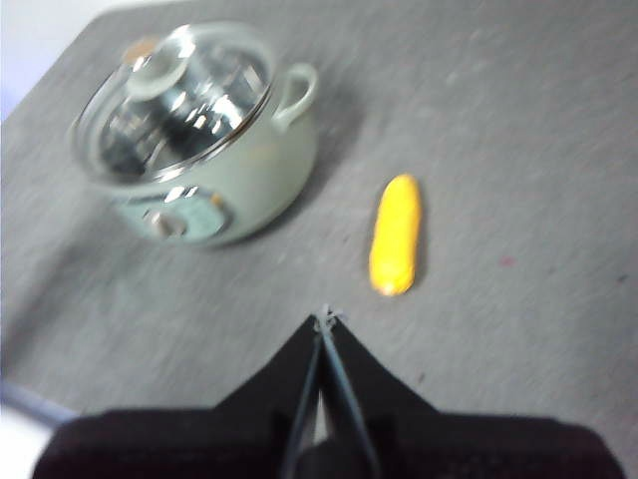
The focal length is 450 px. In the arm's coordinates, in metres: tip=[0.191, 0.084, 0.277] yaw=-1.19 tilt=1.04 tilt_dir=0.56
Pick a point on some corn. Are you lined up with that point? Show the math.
Corn: pixel (395, 235)
Where the gripper would land if lowered vertically: (424, 477)
Offset right in the picture: about 0.000 m
Offset up in the picture: about 0.195 m
Picture right, in the arm's axes = (cos(yaw), sin(yaw)) = (cos(-1.19), sin(-1.19)) = (0.372, -0.928)
Picture up, in the arm's axes = (-sin(yaw), cos(yaw)) = (0.928, 0.372)
Move = offset right * picture right + offset up * picture up = 0.000 * (0.372, -0.928) + 0.195 * (0.928, 0.372) = (0.181, 0.073) m
Goal = tip + move = (0.191, 0.084) + (0.181, 0.073) = (0.372, 0.157) m
Distance to move = sqrt(0.181^2 + 0.073^2) = 0.195 m
Lined up (within 0.02 m)? 0.195 >= 0.02, so no
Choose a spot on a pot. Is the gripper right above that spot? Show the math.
Pot: pixel (214, 159)
Where the gripper would land if lowered vertically: (424, 477)
Offset right in the picture: about -0.145 m
Offset up in the picture: about 0.241 m
Picture right, in the arm's axes = (cos(yaw), sin(yaw)) = (cos(-1.19), sin(-1.19)) = (0.372, -0.928)
Picture up, in the arm's axes = (-sin(yaw), cos(yaw)) = (0.928, 0.372)
Move = offset right * picture right + offset up * picture up = -0.145 * (0.372, -0.928) + 0.241 * (0.928, 0.372) = (0.170, 0.224) m
Goal = tip + move = (0.191, 0.084) + (0.170, 0.224) = (0.361, 0.308) m
Distance to move = sqrt(0.170^2 + 0.224^2) = 0.281 m
Lined up (within 0.02 m)? 0.281 >= 0.02, so no
